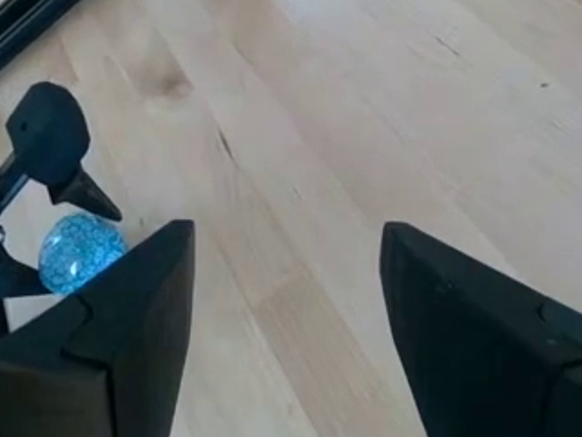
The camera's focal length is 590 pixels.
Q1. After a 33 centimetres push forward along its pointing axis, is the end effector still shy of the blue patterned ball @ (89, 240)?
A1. no

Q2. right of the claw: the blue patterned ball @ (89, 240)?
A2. no

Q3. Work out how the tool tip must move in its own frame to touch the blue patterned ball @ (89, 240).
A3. 11.0 centimetres to the left, 14.1 centimetres down and 24.8 centimetres forward

